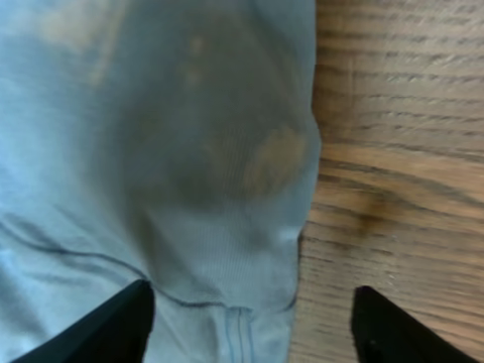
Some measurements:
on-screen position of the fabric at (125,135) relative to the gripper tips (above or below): Above.
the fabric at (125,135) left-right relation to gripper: Left.
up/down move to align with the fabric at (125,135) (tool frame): Up: 4.2 cm.
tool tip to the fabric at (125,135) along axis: 2.3 cm.
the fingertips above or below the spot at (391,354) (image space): Above.
